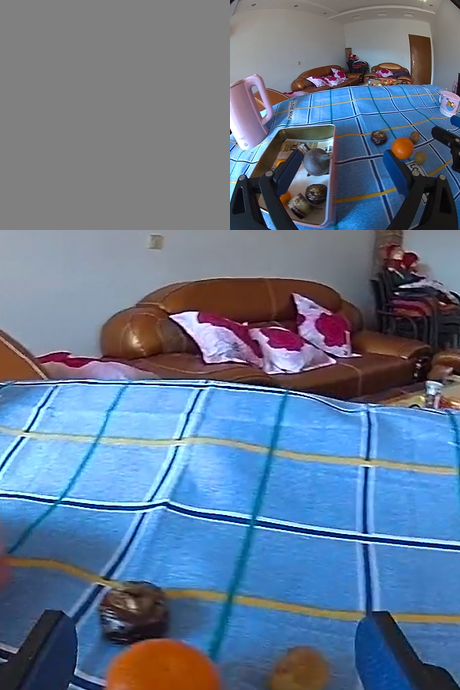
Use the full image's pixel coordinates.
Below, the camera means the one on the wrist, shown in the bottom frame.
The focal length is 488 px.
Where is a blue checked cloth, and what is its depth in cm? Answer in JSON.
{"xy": [367, 515], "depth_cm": 34.1}
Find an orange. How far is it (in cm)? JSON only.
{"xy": [162, 689], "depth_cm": 17.5}
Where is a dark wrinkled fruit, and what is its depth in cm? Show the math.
Pixel: (135, 611)
Opposite edges: (98, 612), (168, 612)
Size in the image = 168 - 98 = 70 px
Actual size ~ 3.6 cm
Depth = focal length * actual size / size in the image = 488 * 3.6 / 70 = 25.1 cm
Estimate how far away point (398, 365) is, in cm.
294.3
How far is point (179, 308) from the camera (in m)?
2.55
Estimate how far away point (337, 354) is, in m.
2.89
